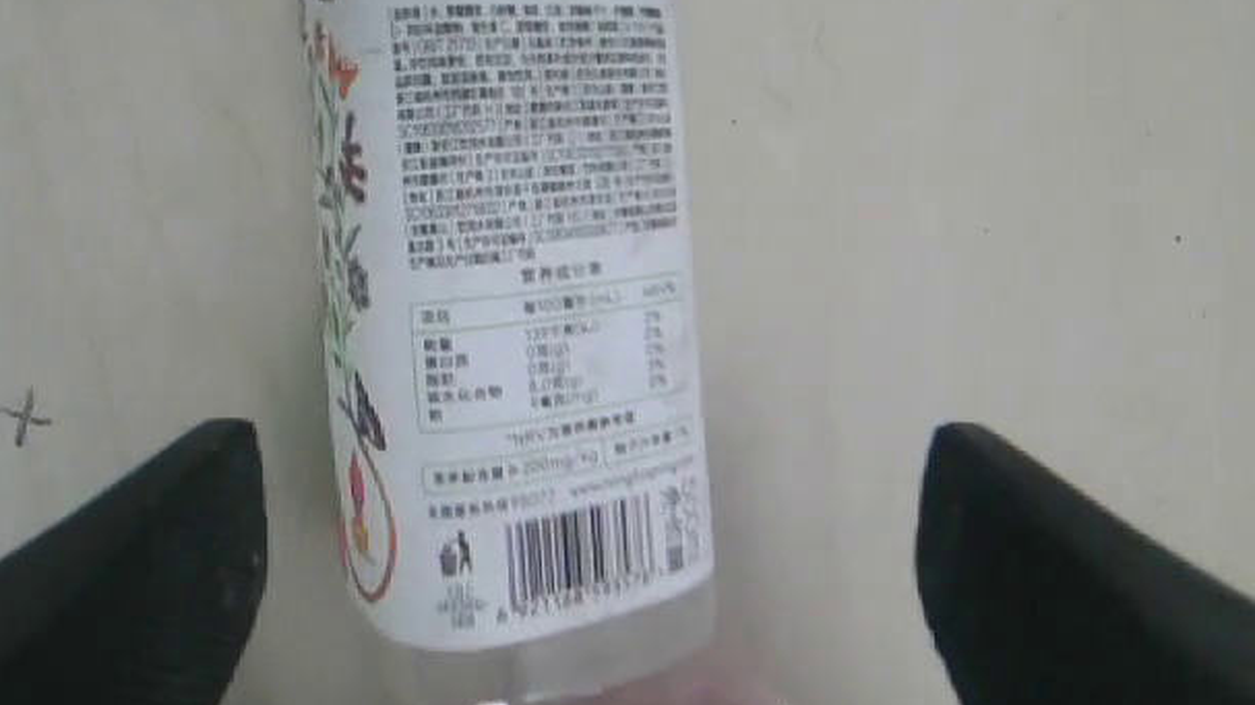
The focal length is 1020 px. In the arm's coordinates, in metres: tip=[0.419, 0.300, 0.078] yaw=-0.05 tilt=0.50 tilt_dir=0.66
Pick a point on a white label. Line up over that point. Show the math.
White label: pixel (522, 296)
Spot straight below the gripper: (494, 416)
Gap right in the image ≈ 0.004 m
Gap up in the image ≈ 0.017 m
Image right, in the arm's axes = (cos(yaw), sin(yaw)) = (cos(-0.05), sin(-0.05)) = (0.999, -0.050)
Image up, in the arm's axes = (-sin(yaw), cos(yaw)) = (0.050, 0.999)
Move = gap right × image right + gap up × image up = 0.004 × (0.999, -0.050) + 0.017 × (0.050, 0.999) = (0.005, 0.017) m
Target = tip + move = (0.419, 0.300) + (0.005, 0.017) = (0.424, 0.317) m
Distance to move = √(0.005² + 0.017²) = 0.018 m
Lined up to begin with (within 0.02 m)? 0.018 < 0.02, so yes
